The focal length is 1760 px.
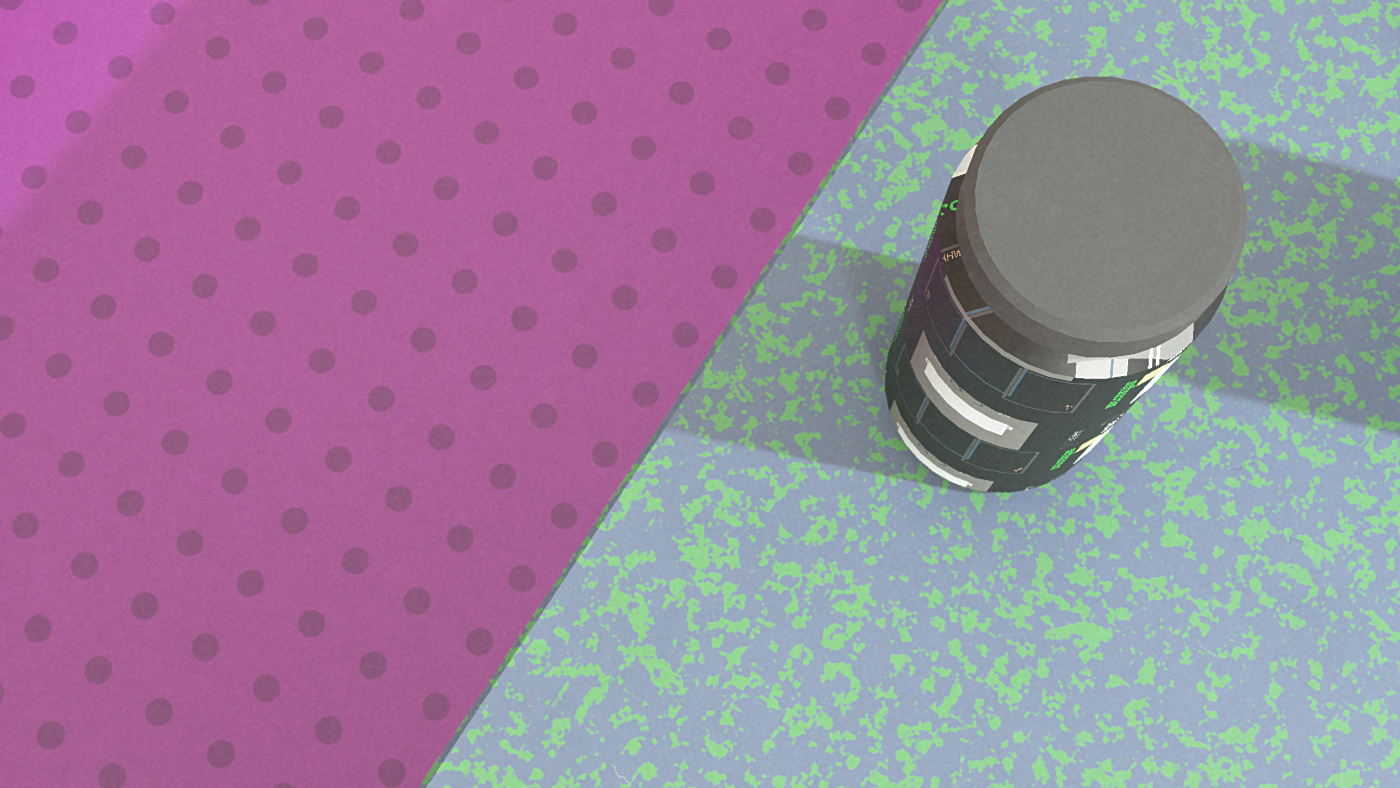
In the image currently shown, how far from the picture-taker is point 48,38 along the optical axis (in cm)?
117.3

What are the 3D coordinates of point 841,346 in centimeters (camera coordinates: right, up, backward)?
(3.9, 1.3, -49.0)

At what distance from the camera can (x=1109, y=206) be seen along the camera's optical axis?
0.348 m

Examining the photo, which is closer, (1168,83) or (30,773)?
(1168,83)

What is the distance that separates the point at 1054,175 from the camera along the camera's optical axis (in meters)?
0.350

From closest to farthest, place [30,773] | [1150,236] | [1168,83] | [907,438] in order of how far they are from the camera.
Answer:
[1150,236] < [907,438] < [1168,83] < [30,773]

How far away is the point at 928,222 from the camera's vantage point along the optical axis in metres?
0.499

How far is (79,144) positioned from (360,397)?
259 mm

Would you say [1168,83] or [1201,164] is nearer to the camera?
[1201,164]

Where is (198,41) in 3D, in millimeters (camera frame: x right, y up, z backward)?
(-335, 235, -1172)

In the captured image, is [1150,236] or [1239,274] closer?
[1150,236]

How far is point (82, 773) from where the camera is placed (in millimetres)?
1051

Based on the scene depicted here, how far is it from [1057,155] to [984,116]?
160mm

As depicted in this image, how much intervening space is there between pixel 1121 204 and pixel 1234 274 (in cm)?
16.1

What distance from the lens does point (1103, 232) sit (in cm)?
34.7

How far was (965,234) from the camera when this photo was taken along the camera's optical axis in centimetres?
35.1

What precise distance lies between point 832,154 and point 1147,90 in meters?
0.801

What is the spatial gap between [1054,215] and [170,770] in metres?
0.844

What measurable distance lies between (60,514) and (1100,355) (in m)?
0.883

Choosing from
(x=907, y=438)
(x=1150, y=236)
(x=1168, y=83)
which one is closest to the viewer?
(x=1150, y=236)

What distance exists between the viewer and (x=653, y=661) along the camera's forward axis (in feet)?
1.534

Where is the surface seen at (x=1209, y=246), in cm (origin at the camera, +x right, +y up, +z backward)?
(10.0, 2.9, -34.6)

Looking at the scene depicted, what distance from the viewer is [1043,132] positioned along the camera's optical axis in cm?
35.2
